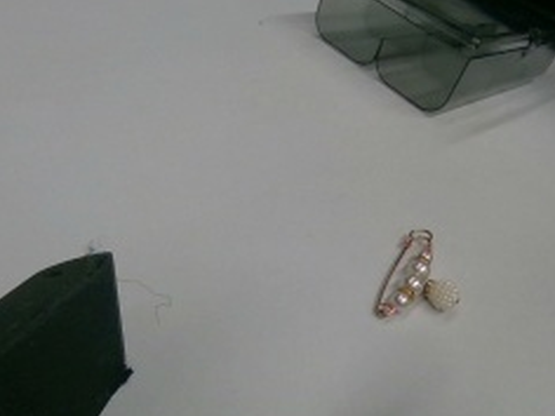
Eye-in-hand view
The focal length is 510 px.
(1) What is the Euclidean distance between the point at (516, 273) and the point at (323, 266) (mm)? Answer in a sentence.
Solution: The distance separating the point at (516, 273) and the point at (323, 266) is roughly 98 millimeters.
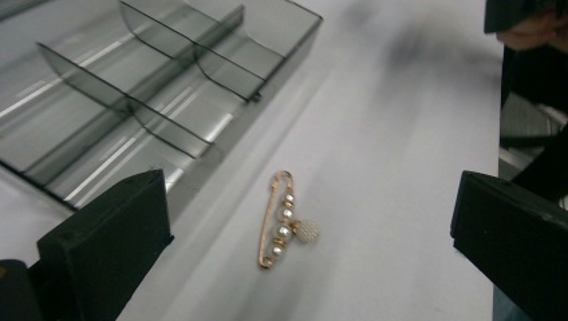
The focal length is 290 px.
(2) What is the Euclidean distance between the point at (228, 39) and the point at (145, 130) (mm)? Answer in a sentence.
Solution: The distance separating the point at (228, 39) and the point at (145, 130) is roughly 106 millimeters.
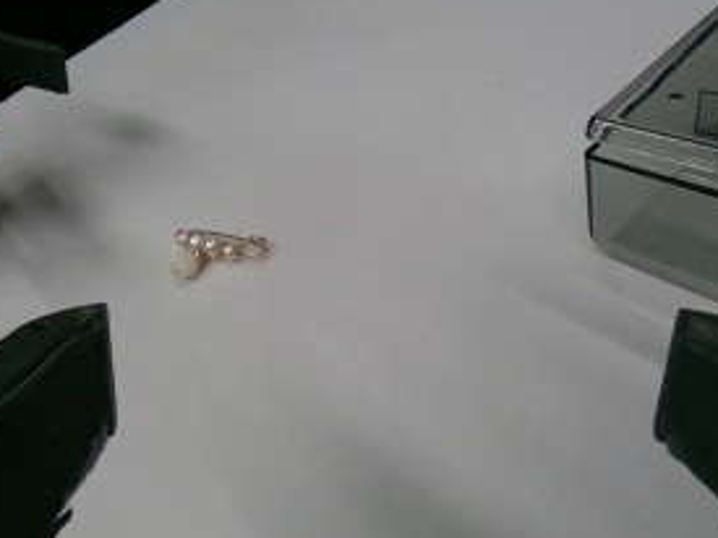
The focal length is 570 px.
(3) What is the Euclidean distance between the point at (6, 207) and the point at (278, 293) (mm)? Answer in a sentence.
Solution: The distance separating the point at (6, 207) and the point at (278, 293) is roughly 236 millimeters.
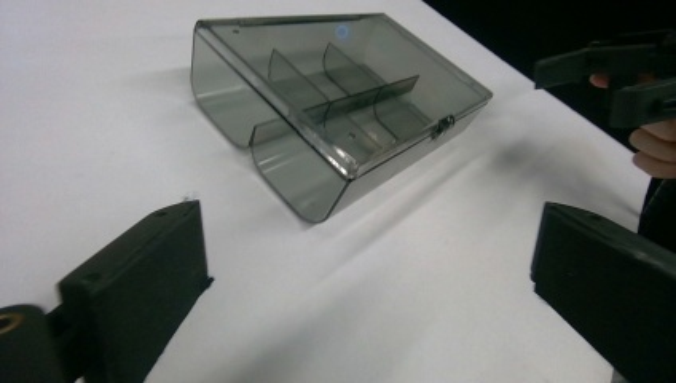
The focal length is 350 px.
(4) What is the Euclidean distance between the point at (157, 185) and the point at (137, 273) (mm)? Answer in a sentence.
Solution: The distance separating the point at (157, 185) and the point at (137, 273) is roughly 120 millimeters.
